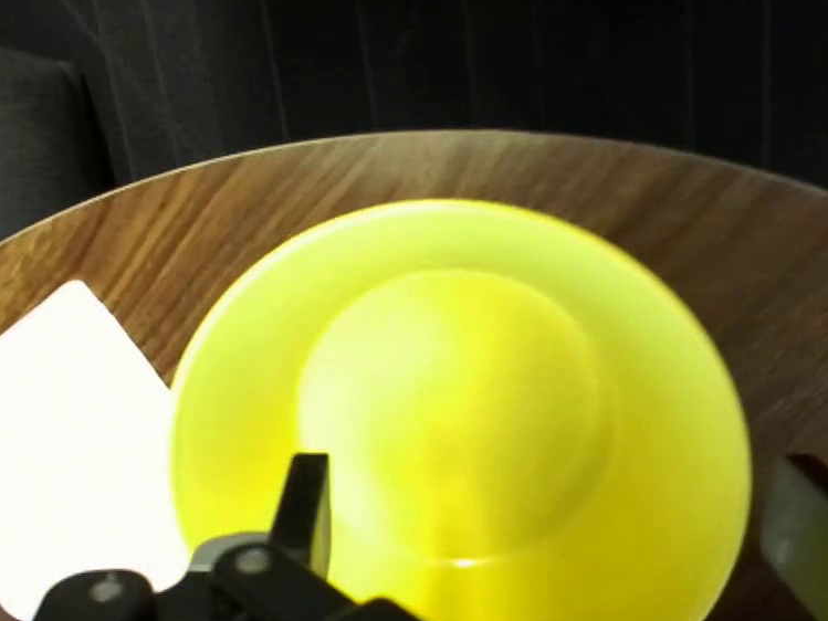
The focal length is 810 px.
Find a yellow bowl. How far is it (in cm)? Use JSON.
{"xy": [449, 346], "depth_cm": 29.0}
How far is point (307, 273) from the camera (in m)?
0.244
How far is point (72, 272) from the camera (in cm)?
30.4
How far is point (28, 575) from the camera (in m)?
0.348
